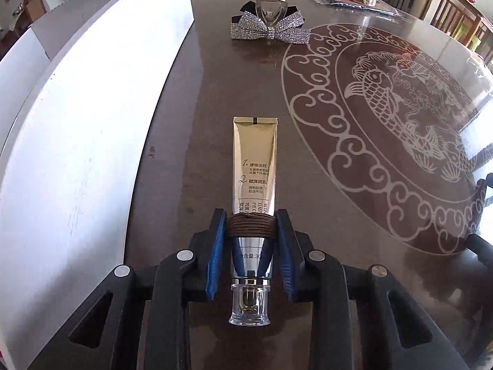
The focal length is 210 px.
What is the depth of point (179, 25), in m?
0.19
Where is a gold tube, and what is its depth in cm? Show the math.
Location: (254, 185)
Edge pixels: (253, 212), (255, 117)
Size in pixels = sqrt((255 - 253)^2 + (212 - 117)^2) = 95 px
True size ≈ 5.7 cm
Distance from the camera = focal length * true size / size in pixels = 210 * 5.7 / 95 = 12.6 cm
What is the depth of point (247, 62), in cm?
19.4
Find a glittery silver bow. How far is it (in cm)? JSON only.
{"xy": [250, 27], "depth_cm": 20.0}
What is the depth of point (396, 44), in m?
0.23
